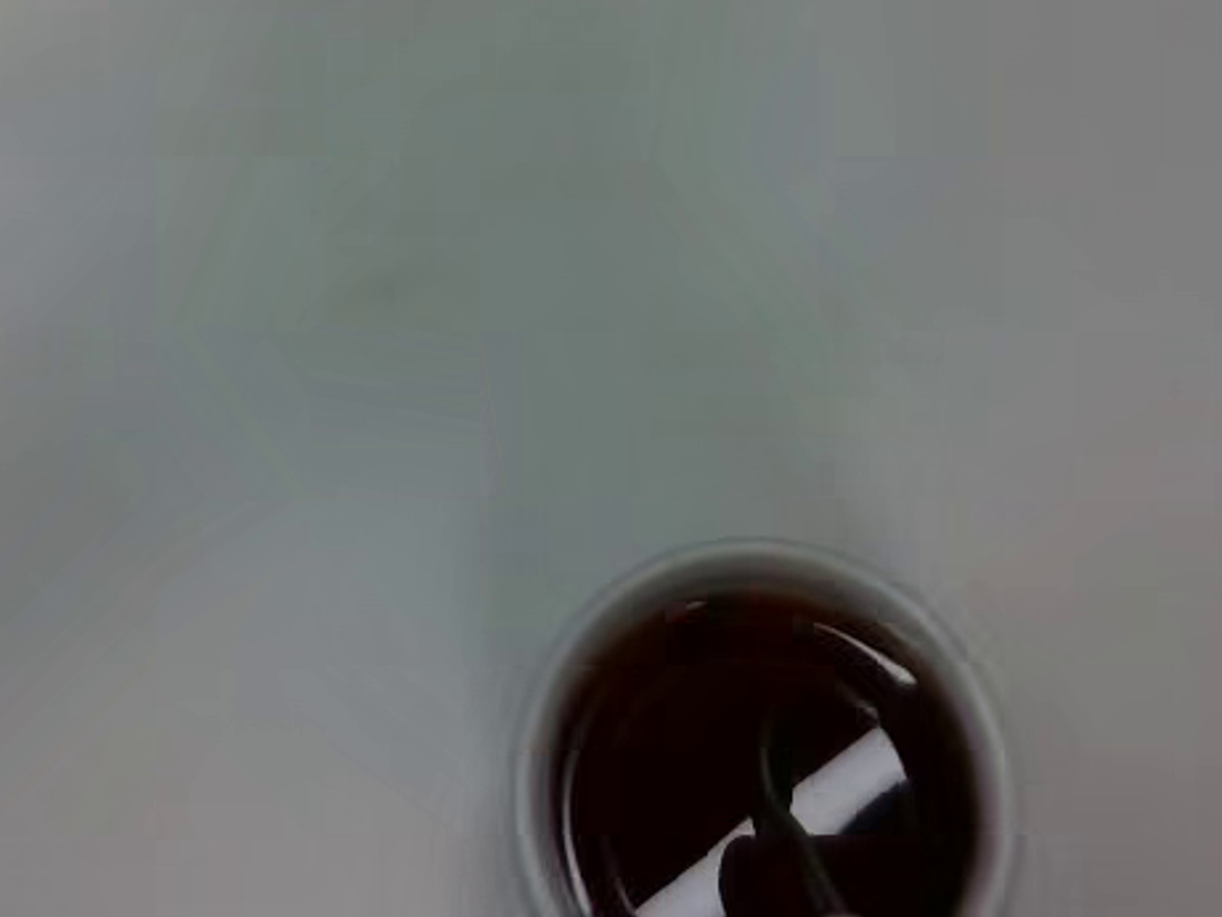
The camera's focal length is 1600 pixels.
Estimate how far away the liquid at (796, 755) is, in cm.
32.3
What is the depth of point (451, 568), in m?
0.359
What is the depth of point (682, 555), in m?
0.349
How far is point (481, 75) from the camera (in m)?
0.401
